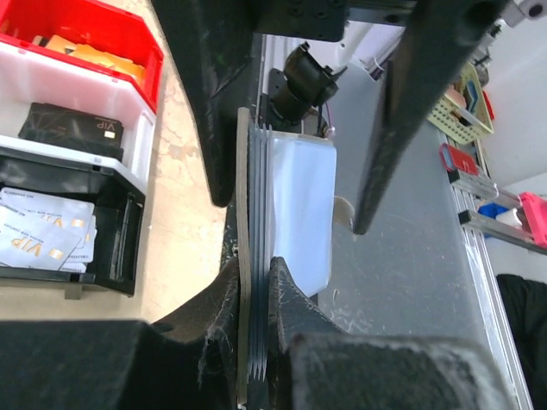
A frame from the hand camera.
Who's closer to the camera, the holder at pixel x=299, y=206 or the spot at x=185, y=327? The spot at x=185, y=327
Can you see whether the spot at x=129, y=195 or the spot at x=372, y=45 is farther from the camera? The spot at x=372, y=45
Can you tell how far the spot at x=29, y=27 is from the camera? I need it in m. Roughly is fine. 0.43 m
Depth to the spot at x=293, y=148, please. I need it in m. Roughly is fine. 0.18 m
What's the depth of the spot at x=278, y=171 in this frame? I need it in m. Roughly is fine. 0.17 m
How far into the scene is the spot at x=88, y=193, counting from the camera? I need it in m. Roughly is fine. 0.37 m
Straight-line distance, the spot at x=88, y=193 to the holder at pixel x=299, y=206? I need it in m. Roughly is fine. 0.28 m
